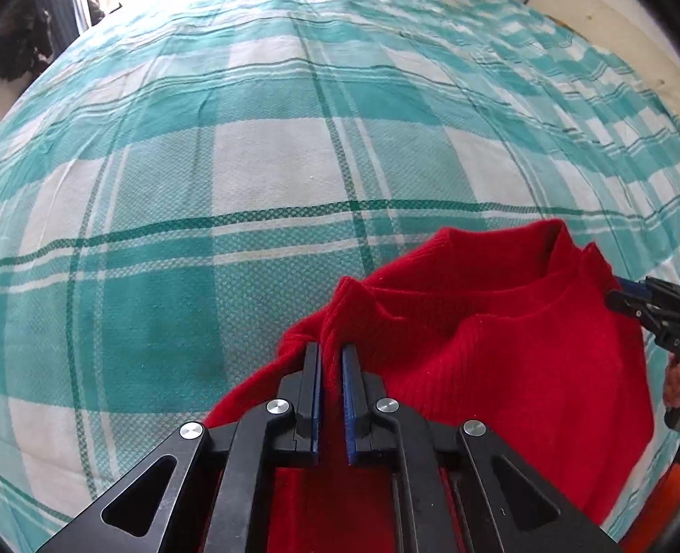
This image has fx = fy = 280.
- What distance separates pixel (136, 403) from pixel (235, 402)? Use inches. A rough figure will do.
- ~2 inches
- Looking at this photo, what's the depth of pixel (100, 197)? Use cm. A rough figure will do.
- ~13 centimetres
